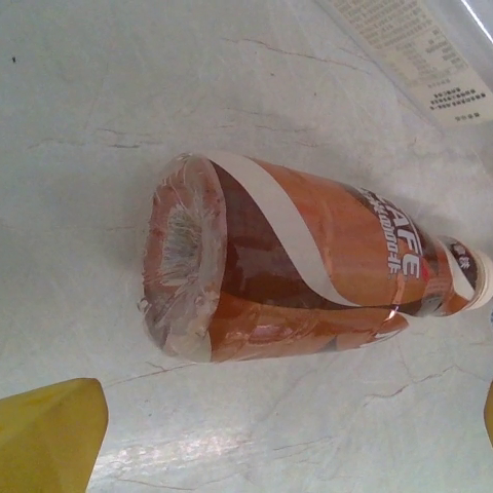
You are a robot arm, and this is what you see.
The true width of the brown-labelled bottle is 0.05 m.
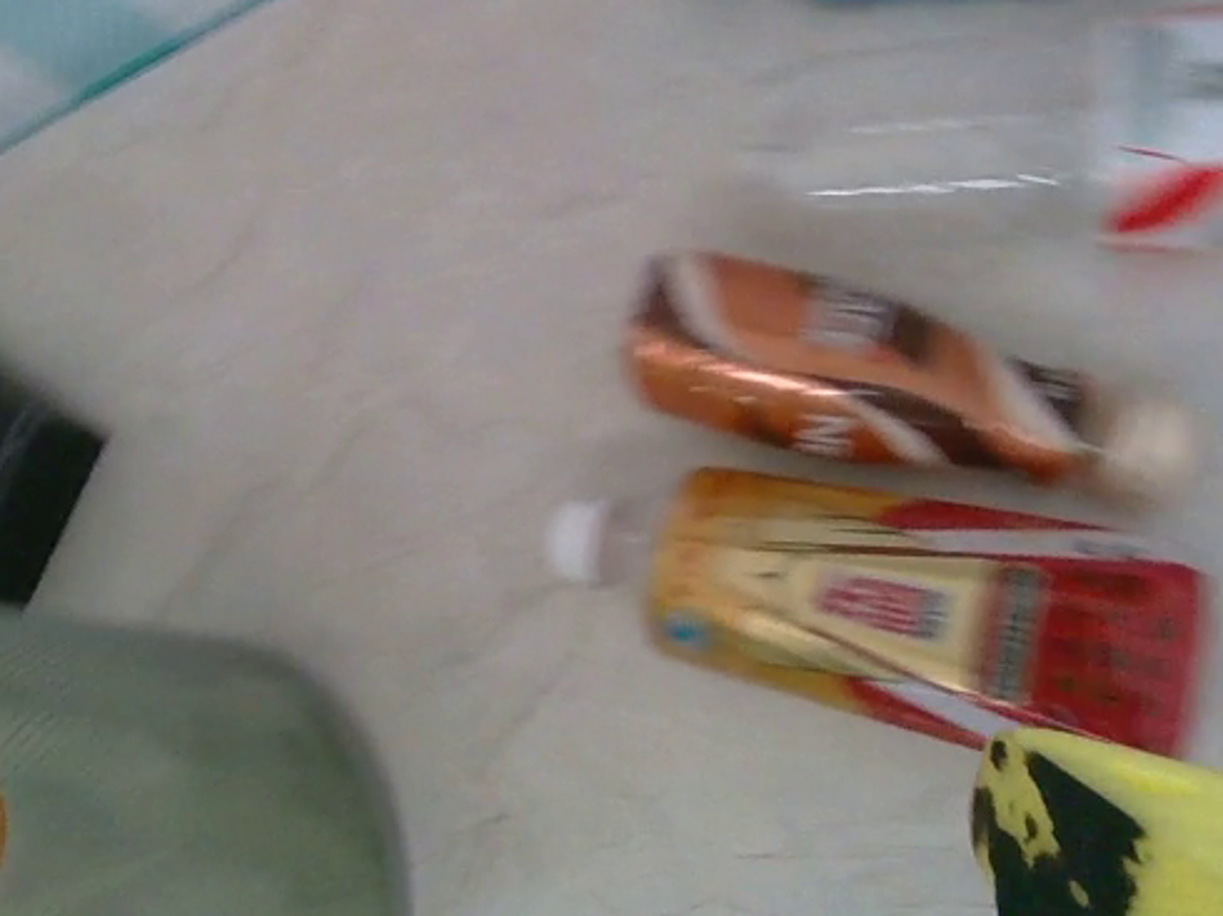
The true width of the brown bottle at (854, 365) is 0.05 m.
